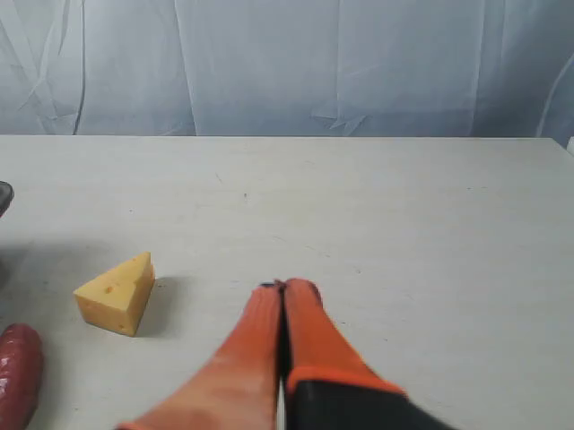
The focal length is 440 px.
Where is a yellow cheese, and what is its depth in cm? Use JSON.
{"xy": [115, 293], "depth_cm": 35.2}
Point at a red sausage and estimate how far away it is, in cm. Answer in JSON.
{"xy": [17, 376], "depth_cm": 29.5}
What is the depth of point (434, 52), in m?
0.70
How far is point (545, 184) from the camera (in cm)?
56.5
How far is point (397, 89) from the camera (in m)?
0.74
